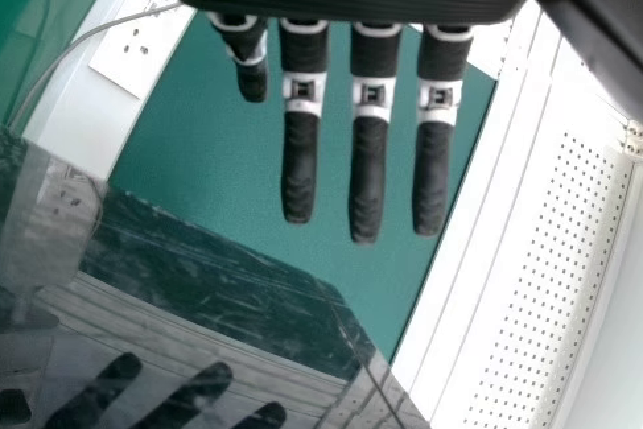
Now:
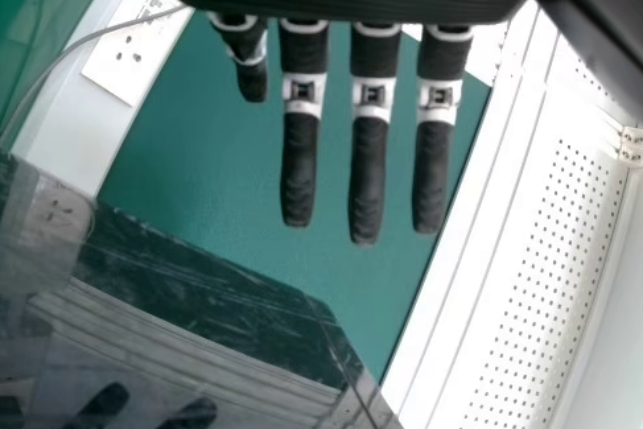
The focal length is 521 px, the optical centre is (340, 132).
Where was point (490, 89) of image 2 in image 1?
[495, 82]
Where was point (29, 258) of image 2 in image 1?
[45, 233]
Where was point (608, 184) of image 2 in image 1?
[612, 177]
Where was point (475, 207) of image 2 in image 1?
[480, 200]
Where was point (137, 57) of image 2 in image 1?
[145, 50]
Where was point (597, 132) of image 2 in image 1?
[602, 125]
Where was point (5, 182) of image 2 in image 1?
[18, 164]
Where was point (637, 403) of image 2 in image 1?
[641, 394]
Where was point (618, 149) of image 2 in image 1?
[623, 143]
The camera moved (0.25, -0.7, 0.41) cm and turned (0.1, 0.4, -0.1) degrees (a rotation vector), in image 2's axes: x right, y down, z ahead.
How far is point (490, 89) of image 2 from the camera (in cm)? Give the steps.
Match in image 1: (495, 82)
Lens distortion: small
Without the rotation = (495, 82) rotated by (-0.1, -0.4, 0.1) degrees = (491, 83)
Parallax in y = 83 - 89 = -6 px, too small to triangulate
Depth by eye ~ 64.4 cm
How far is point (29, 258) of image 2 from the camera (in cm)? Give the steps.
Match in image 1: (45, 233)
Lens distortion: too large to triangulate
Depth by eye ~ 14.3 cm
